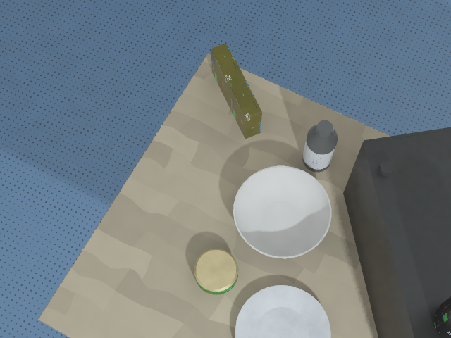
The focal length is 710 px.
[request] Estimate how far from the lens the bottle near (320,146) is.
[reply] About 4.5 ft
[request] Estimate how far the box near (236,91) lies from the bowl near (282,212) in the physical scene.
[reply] About 0.9 ft
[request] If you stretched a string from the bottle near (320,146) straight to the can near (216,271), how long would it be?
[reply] About 1.0 ft
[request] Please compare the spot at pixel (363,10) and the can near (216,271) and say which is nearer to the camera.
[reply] The can near (216,271)
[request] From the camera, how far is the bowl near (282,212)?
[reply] About 4.7 ft
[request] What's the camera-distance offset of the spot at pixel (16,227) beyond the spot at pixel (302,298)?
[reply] About 2.8 ft
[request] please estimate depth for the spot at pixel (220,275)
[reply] About 4.4 ft
